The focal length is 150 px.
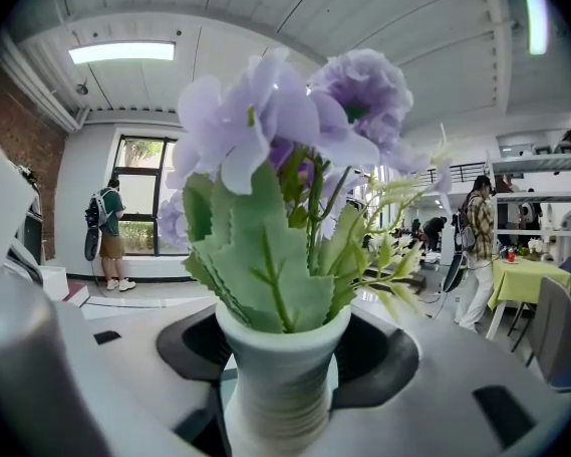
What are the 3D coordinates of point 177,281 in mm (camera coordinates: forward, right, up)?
(2126, -1777, -875)

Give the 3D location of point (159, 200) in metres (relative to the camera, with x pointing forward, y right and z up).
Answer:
(2.206, -2.221, 0.485)

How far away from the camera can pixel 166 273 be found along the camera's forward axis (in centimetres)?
204.6

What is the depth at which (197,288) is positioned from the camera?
1.989m

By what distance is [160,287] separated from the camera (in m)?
1.839

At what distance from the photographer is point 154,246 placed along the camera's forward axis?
219.5 cm

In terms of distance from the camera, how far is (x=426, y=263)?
232.5 centimetres

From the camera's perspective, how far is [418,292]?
1.762 m

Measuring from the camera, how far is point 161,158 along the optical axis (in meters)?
2.157

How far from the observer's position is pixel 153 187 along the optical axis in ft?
7.025
